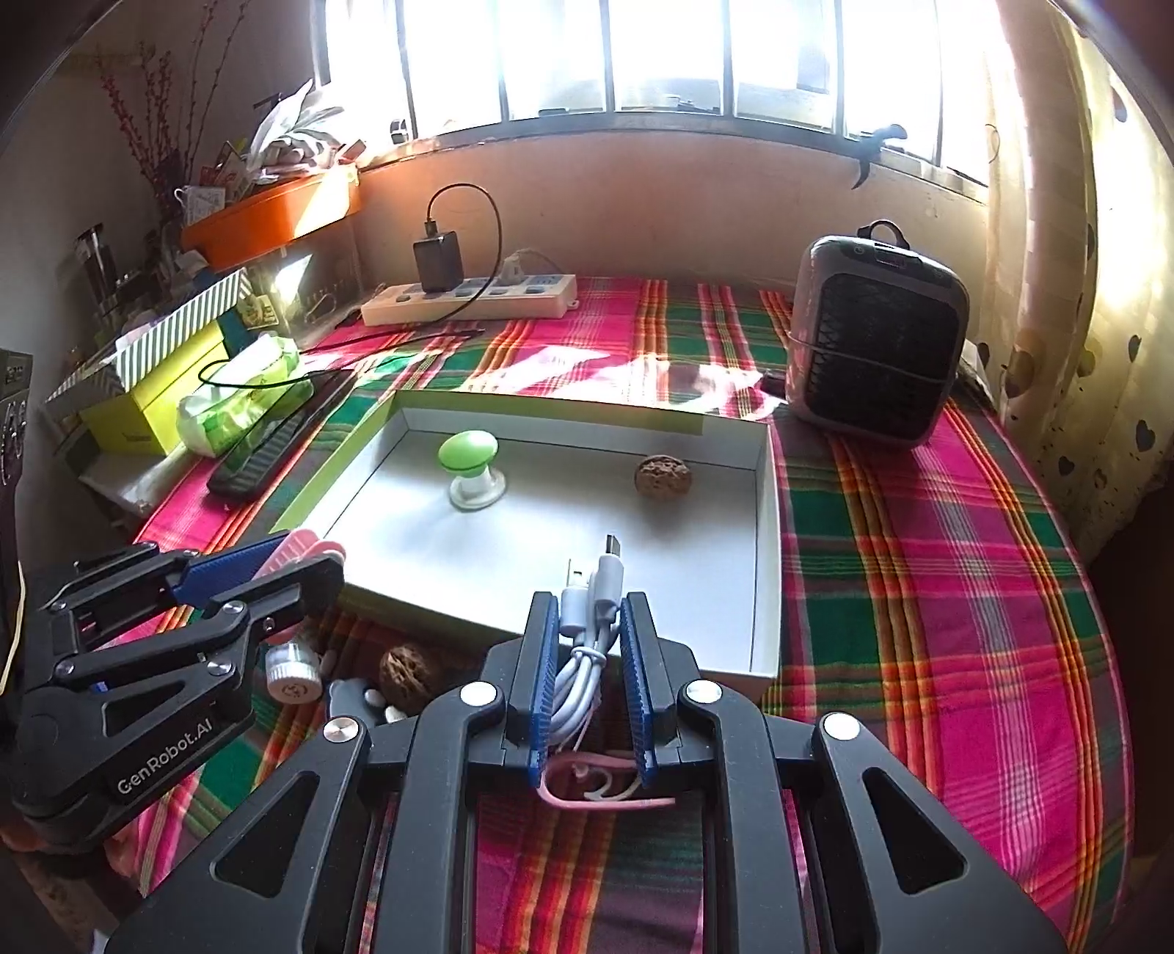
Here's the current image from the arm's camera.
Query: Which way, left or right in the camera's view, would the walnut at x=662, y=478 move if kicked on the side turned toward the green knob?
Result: right
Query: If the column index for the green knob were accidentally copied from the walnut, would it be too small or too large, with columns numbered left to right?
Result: too large
